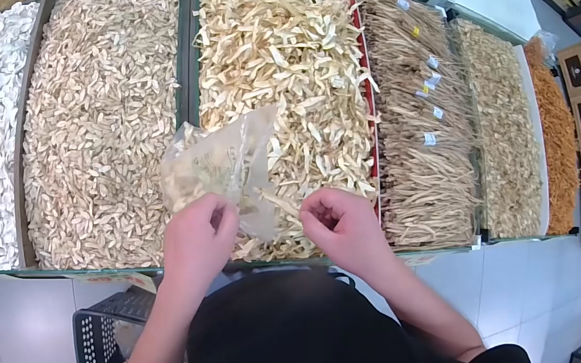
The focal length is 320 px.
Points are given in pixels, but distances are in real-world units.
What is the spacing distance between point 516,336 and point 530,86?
81.35 inches

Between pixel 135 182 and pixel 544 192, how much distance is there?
4.235 ft

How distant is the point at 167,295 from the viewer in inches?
13.61

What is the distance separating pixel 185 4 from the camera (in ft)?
2.400

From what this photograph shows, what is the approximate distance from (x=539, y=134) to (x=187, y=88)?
1172 mm

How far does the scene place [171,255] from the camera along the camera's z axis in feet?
1.167

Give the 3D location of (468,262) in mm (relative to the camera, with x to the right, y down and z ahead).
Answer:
(1139, 451, 1767)

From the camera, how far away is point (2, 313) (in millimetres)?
1047

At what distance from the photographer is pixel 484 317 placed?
6.062 feet

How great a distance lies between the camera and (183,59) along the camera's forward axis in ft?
2.320

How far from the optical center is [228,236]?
1.229ft

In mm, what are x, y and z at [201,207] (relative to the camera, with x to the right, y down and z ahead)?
(-105, 29, 368)

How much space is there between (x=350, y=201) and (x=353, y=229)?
3.2 cm

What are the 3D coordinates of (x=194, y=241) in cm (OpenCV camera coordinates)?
(-10.8, 6.7, 35.0)

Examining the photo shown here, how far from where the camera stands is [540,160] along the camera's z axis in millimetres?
927

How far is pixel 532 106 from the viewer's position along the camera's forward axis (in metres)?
0.914
